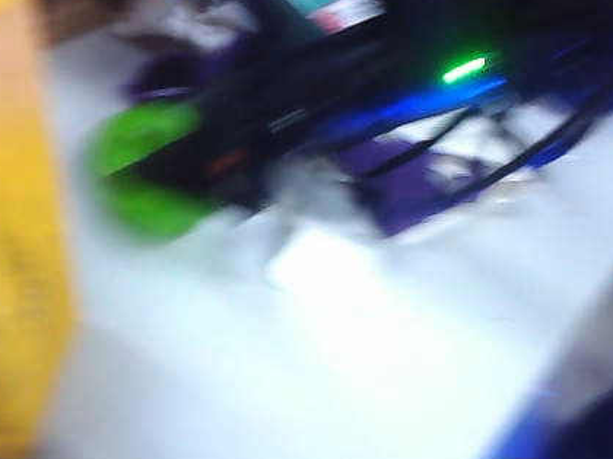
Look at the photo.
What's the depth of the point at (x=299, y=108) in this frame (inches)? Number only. 13.4
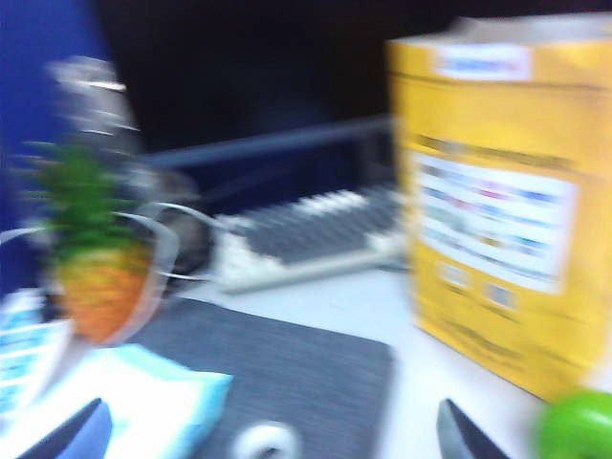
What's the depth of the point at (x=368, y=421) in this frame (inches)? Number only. 13.4
